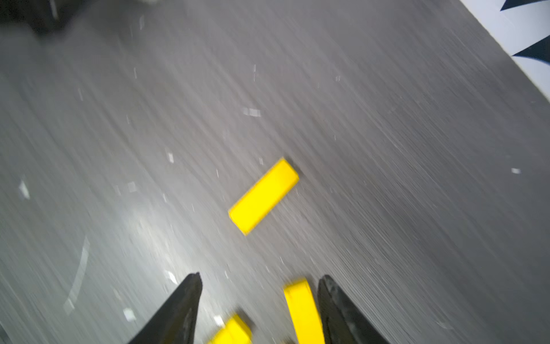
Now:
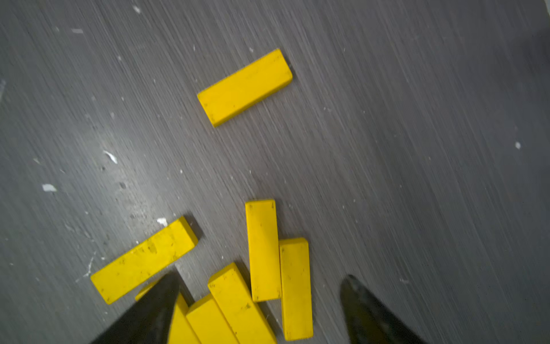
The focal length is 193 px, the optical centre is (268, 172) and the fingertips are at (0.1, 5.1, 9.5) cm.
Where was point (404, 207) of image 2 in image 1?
[424, 255]
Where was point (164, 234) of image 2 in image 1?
[224, 335]
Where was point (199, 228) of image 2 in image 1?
[250, 320]
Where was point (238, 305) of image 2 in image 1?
out of view
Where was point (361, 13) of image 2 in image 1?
[342, 104]
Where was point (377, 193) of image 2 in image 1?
[395, 249]
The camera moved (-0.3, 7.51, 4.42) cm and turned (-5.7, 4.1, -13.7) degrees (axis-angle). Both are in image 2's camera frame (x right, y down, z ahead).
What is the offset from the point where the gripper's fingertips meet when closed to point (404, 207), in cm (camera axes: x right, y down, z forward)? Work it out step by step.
Same point in image 1: (424, 255)
Lens distortion: small
Without the rotation = (424, 255) rotated by (5.7, -4.1, 13.7) degrees = (377, 259)
Parallax in y = 259 - 207 = 52 px
Pixels from centre = 259 - 172 = 87 px
Depth = (focal length · move down - pixels from centre · move ahead) / parallax = (193 · 7.51 - 87 · 4.42) / 52 = (1449.43 - 384.54) / 52 = 1064.89 / 52 = 20.5 cm
Right of the camera ≈ 14.6 cm
Down from the camera ≈ 3.4 cm
From the fingertips = (right, down, depth) - fingertips = (14.6, 3.4, 20.5) - (0.1, 5.1, 9.5) = (14.5, -1.7, 11.0) cm
Between the fingers? no
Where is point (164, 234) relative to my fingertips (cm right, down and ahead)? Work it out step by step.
Same point in image 1: (224, 335)
Lens distortion: small, but non-square pixels can throw off triangulation
Depth by eye ≈ 17.4 cm
Right of the camera ≈ -9.3 cm
Down from the camera ≈ 5.2 cm
From the fingertips = (right, down, depth) - fingertips = (-9.3, 5.2, 17.4) - (0.1, 5.1, 9.5) = (-9.4, 0.1, 7.9) cm
Between the fingers? no
